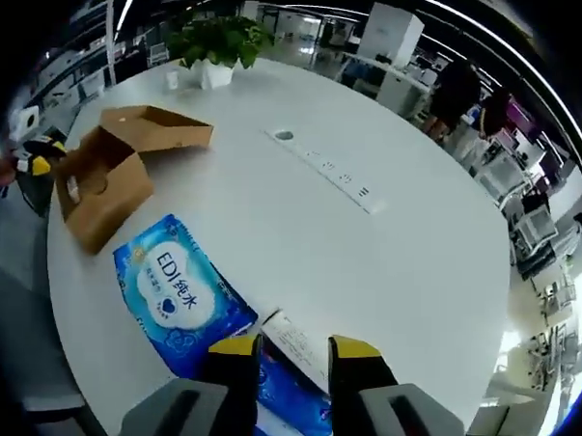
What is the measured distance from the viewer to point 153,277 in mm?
182

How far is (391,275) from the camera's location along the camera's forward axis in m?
0.268

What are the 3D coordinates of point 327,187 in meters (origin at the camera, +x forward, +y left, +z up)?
(0.351, -0.064, 0.054)

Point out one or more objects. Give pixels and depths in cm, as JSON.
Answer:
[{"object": "table", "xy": [363, 261], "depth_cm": 27.5}, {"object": "blue pack", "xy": [184, 297], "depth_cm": 17.8}]

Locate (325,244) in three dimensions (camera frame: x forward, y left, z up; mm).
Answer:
(283, -49, -37)

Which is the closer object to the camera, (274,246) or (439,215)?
(274,246)

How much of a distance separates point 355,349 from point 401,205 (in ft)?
1.134

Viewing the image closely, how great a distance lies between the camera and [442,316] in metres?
0.234

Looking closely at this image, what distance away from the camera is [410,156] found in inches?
19.43

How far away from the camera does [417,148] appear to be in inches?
21.50

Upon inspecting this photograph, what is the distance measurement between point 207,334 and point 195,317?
2.0 cm

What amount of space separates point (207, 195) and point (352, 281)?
0.253m

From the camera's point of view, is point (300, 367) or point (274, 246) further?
point (274, 246)

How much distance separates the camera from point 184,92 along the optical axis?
1.885 ft

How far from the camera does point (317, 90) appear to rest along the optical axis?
2.238 ft

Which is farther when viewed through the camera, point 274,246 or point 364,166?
point 364,166

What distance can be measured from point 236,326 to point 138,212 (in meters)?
0.252

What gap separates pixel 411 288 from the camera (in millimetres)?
258
